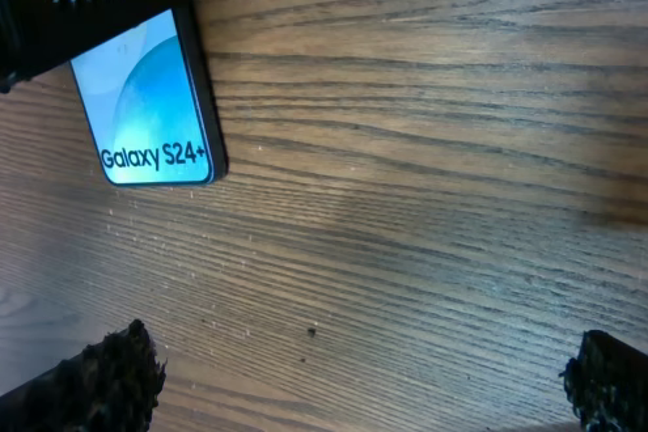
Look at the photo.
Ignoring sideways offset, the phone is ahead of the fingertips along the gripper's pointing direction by 10.3 centimeters.
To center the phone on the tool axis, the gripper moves 9.3 centimeters left and 4.5 centimeters up.
